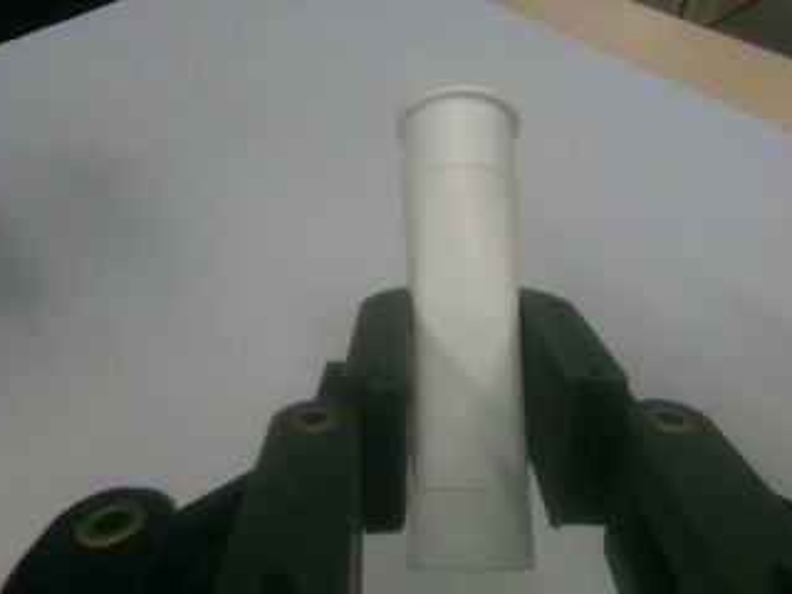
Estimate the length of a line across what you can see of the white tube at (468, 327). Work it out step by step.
Physical span ~ 1.8 cm
Edges: (414, 329), (518, 327)
Span in the image = sqrt((518 - 414)**2 + (329 - 327)**2) = 104 px
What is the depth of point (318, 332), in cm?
20.0
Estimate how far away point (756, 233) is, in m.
0.212
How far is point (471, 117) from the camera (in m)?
0.109
